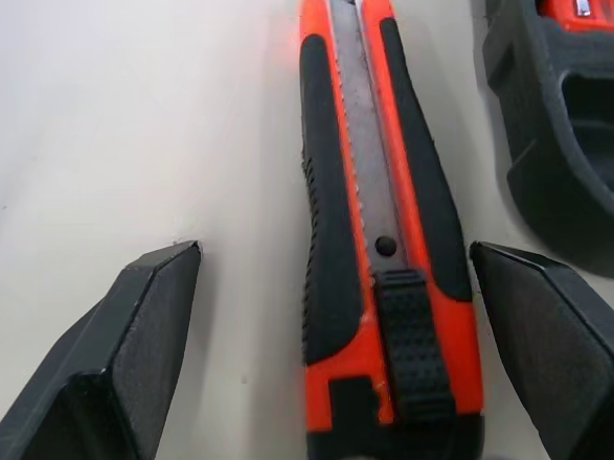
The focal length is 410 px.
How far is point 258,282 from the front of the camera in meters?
0.10

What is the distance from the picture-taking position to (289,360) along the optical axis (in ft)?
0.32

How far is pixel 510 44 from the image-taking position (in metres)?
0.11

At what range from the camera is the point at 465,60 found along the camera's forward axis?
5.19 inches

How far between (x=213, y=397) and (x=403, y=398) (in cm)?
4.3

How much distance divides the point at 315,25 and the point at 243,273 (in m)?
0.07

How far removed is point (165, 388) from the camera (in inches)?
2.97

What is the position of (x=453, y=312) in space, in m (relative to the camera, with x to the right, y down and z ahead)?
(0.031, 0.017, 0.087)

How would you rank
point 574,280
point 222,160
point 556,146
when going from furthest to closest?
1. point 222,160
2. point 556,146
3. point 574,280

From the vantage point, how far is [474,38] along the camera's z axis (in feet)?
0.44

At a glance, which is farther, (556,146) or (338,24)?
(338,24)

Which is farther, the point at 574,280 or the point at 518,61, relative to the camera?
the point at 518,61

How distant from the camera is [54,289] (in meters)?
0.10

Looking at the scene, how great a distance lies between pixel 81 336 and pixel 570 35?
0.453 feet

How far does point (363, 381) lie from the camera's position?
3.10 inches

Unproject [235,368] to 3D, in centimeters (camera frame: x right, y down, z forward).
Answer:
(-1.6, 3.2, 9.6)

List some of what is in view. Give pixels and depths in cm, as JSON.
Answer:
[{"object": "orange-and-black knife", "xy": [384, 254], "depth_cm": 9.5}]

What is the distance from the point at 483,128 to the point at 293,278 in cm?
7.3
